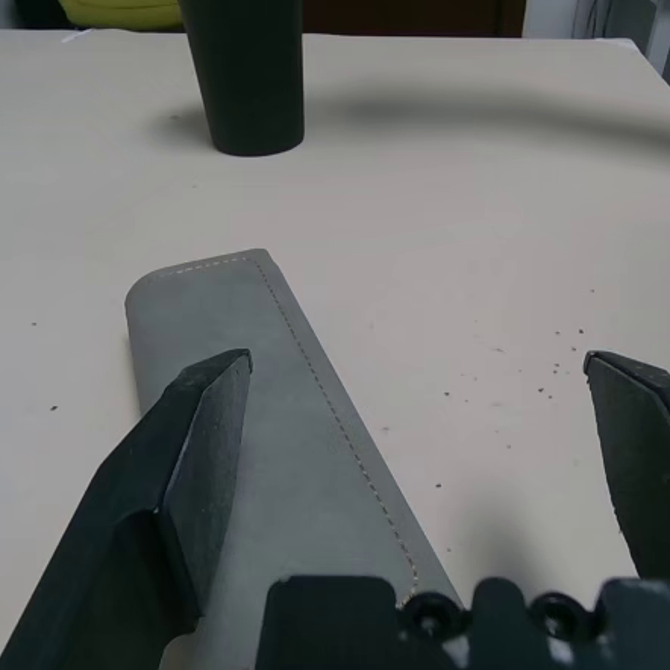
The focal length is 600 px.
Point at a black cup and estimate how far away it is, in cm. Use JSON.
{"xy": [243, 14], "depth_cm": 31.7}
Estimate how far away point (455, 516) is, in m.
0.164
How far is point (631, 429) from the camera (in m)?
0.103
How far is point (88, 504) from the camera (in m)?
0.077
